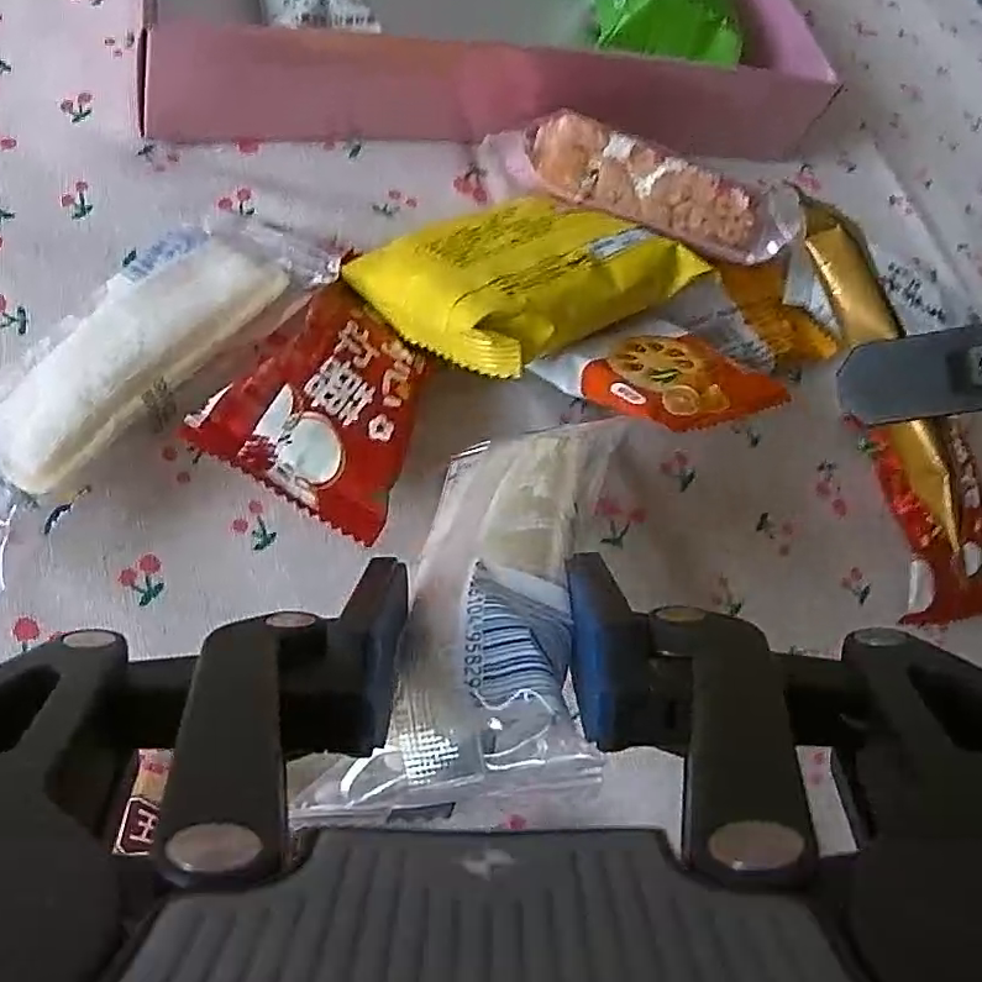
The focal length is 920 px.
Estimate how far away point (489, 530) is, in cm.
14.4
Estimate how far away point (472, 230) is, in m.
0.24
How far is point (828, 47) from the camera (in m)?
0.40
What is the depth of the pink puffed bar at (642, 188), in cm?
27.3
